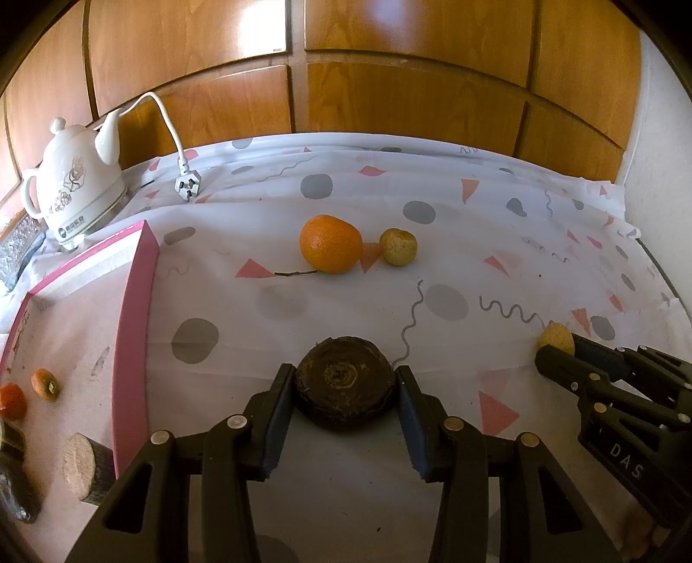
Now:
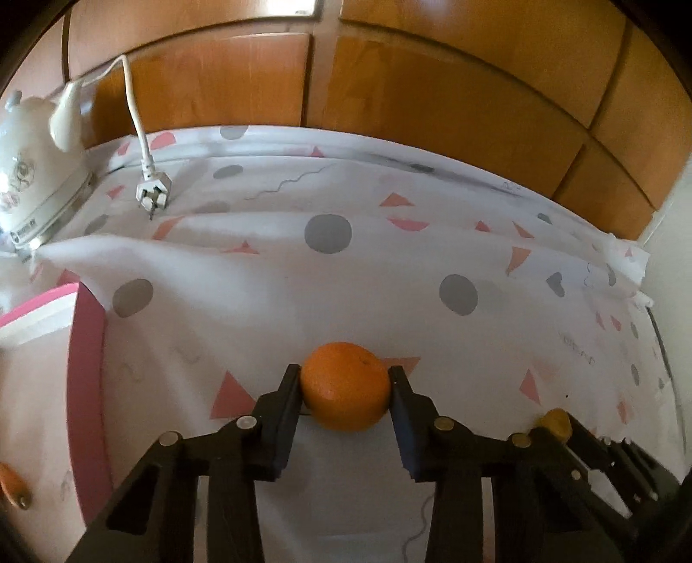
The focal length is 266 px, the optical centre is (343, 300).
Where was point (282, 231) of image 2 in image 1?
[285, 189]
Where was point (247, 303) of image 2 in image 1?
[263, 225]
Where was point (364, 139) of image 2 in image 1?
[342, 135]
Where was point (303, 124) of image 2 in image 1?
[294, 131]
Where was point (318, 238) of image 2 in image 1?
[310, 190]
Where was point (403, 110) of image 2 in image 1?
[367, 108]
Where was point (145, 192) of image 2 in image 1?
[182, 183]
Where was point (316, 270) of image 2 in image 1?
[310, 206]
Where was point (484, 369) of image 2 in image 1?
[447, 252]
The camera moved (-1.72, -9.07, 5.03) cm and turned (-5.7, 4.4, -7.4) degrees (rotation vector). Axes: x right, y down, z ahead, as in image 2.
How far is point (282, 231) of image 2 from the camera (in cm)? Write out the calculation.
In image 1: (285, 189)
Lens distortion: too large to triangulate
Depth by eye ≈ 16.8 cm
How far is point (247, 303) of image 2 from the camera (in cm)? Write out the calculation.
In image 1: (263, 225)
Lens distortion: small
With the camera's turn undone = (263, 225) rotated by (5.7, -4.4, 7.4) degrees = (250, 181)
Shift in y = 181 - 303 = -122 px
Pixels from centre = 181 - 300 = -119 px
Depth = (focal length × move down - pixels from centre × move ahead) / shift = (266 × (-9.07) - (-119) × 5.03) / (-122) = (-2412.62 - (-598.57)) / (-122) = -1814.05 / (-122) = 14.9 cm
